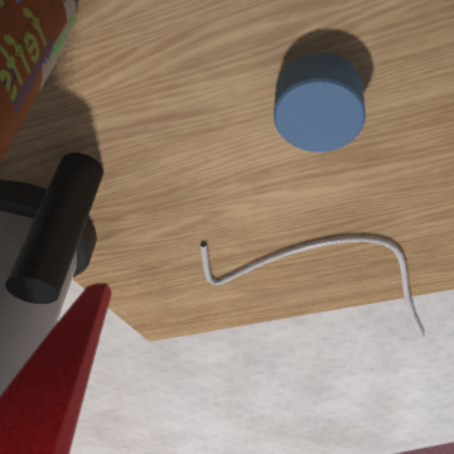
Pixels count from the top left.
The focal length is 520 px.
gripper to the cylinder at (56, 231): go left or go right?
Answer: left
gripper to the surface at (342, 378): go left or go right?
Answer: right
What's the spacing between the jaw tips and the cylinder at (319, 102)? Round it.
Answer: 14cm
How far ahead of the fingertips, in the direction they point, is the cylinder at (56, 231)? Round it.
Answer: 10cm
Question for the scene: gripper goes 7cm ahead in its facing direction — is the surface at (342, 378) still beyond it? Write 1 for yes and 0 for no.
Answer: 1
